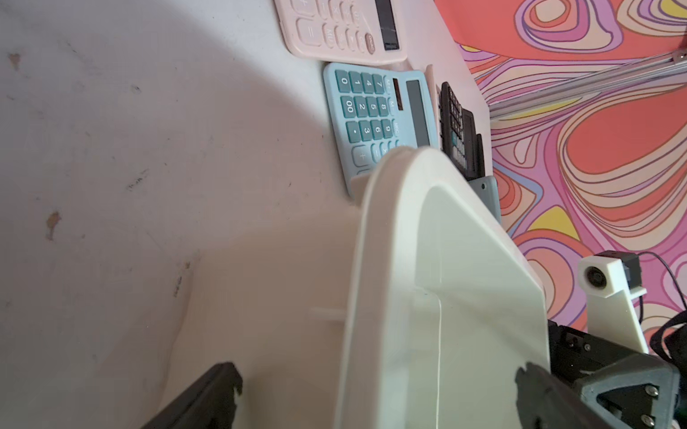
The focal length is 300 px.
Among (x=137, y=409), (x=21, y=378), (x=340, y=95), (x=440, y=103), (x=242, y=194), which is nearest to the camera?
(x=21, y=378)

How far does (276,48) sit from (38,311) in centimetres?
19.7

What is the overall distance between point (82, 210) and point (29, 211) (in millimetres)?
15

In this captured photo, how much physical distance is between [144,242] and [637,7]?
0.882 m

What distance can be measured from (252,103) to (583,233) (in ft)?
2.614

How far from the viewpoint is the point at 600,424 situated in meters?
0.063

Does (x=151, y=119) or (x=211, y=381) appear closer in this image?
(x=211, y=381)

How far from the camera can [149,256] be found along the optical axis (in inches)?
6.36

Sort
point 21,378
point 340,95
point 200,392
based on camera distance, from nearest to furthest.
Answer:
point 200,392 < point 21,378 < point 340,95

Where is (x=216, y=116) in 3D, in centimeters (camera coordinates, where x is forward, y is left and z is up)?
(19.3, 7.6, 5.7)

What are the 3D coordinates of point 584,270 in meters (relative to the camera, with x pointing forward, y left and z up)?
(0.283, -0.247, -0.053)

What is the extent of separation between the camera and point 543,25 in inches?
23.50

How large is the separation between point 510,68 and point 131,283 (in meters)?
0.859

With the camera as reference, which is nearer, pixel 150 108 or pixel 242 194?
pixel 150 108

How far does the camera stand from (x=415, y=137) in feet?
1.136

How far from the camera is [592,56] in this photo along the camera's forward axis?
0.658 metres

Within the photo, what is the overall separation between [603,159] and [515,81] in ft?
0.934

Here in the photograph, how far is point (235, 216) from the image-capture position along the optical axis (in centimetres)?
19.8

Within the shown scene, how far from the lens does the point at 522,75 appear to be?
0.737 m

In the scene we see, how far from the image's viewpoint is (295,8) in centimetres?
23.4

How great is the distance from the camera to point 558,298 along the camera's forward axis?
0.679 m

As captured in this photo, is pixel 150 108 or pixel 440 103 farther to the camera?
pixel 440 103

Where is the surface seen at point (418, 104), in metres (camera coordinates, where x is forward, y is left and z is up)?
(0.354, -0.092, 0.125)
